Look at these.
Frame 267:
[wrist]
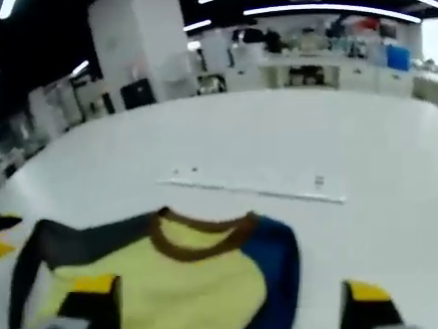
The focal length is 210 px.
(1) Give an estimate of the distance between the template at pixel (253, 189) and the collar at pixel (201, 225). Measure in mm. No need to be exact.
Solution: 94 mm.
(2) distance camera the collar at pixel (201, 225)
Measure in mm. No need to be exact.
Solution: 249 mm.
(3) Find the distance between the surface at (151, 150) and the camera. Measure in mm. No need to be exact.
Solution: 511 mm.
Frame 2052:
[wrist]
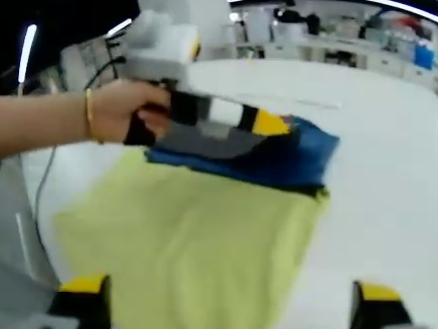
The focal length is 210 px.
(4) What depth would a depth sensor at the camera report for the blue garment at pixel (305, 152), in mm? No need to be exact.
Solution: 299 mm.
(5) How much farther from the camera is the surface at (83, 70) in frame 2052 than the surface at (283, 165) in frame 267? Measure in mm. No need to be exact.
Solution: 4208 mm.
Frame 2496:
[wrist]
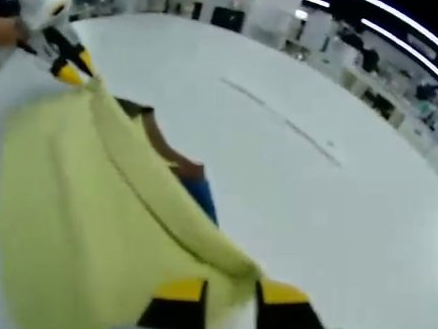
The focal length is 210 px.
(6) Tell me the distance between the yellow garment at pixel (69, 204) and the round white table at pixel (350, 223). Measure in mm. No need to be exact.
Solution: 288 mm.
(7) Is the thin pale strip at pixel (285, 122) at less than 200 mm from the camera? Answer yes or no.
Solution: No.
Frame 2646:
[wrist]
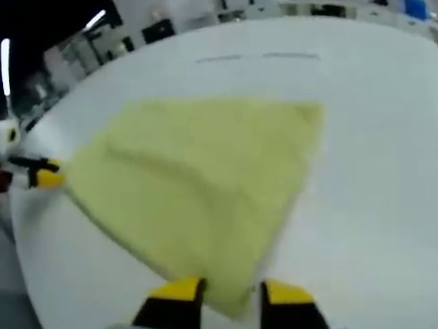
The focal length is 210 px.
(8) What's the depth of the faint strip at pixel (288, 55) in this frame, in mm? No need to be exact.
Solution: 365 mm.
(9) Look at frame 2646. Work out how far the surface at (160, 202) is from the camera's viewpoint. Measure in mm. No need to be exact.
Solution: 187 mm.
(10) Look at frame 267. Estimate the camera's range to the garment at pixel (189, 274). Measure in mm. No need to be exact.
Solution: 190 mm.
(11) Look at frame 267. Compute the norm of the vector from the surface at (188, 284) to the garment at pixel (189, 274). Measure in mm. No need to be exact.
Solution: 12 mm.
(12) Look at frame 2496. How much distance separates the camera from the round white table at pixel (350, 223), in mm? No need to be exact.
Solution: 205 mm.
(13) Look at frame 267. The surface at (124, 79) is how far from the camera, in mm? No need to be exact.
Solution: 2502 mm.
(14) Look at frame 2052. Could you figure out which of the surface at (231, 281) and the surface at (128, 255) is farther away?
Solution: The surface at (128, 255).
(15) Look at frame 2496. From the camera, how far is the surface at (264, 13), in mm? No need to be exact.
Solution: 2177 mm.
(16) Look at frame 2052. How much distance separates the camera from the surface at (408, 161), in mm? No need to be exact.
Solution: 243 mm.
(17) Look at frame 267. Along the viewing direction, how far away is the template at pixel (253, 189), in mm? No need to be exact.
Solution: 295 mm.
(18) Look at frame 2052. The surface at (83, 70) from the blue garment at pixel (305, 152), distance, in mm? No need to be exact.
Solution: 6312 mm.
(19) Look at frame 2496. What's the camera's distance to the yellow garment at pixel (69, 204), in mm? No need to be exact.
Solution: 142 mm.
